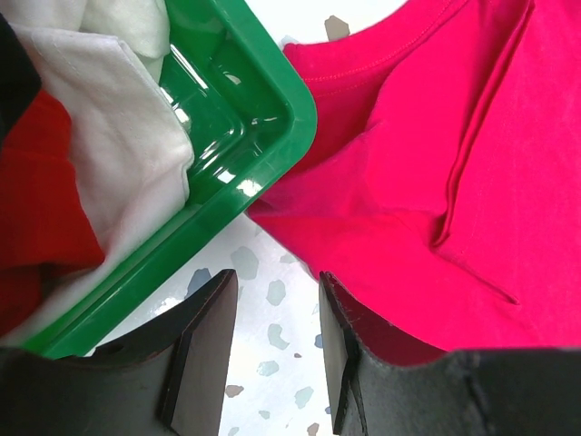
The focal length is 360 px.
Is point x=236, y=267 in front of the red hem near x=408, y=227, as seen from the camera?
yes
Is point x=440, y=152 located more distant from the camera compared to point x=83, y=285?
yes
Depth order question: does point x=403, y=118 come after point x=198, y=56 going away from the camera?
yes
